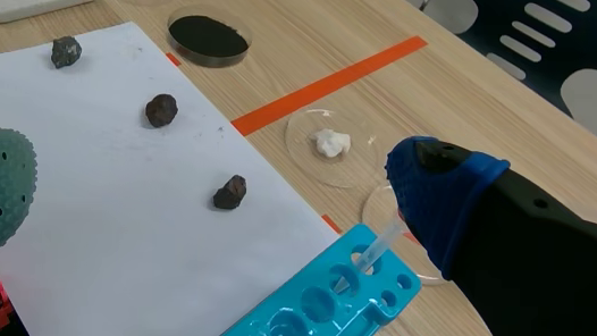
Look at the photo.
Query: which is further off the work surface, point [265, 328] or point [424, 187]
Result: Point [424, 187].
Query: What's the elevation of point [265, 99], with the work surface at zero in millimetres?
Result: 0 millimeters.
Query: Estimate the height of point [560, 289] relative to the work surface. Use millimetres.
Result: 237 millimeters.
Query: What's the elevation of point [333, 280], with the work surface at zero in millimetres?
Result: 65 millimeters.
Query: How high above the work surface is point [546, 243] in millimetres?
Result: 239 millimeters.
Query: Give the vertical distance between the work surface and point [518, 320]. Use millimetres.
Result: 225 millimeters.
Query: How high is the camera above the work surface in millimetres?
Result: 291 millimeters.
